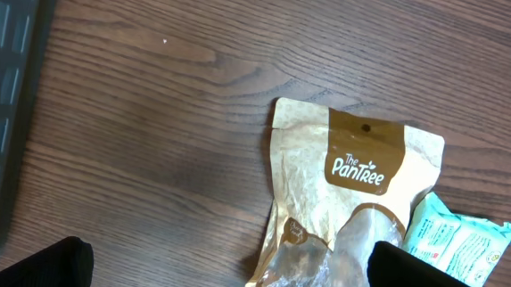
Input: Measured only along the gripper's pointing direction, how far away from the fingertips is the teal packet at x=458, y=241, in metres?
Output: Something like 0.112 metres.
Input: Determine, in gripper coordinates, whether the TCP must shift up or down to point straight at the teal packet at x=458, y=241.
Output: It's down in the gripper's frame.
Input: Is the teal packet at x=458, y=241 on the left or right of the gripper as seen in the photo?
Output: The teal packet at x=458, y=241? right.
